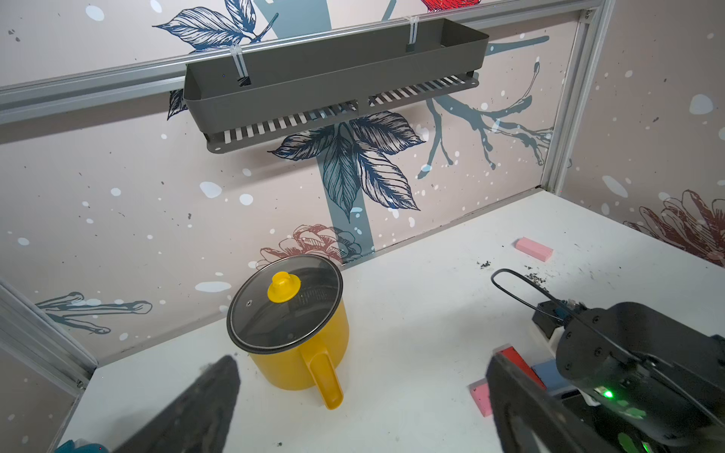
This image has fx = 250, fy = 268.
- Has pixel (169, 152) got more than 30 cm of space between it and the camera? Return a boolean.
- true
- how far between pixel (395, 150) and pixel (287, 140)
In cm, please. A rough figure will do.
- 23 cm
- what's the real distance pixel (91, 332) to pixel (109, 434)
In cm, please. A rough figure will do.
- 20 cm
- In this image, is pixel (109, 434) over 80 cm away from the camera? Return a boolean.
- false
